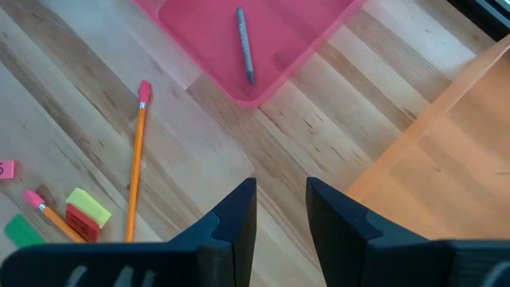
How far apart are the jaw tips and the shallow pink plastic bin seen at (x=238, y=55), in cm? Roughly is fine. About 22 centimeters
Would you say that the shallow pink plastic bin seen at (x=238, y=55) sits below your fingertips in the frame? No
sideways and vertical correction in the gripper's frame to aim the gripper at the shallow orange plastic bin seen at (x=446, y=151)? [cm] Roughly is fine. 19 centimeters to the right / 5 centimeters down
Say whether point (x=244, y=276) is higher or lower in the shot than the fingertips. Lower
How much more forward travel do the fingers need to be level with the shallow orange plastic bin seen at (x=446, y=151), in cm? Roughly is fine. About 16 centimeters
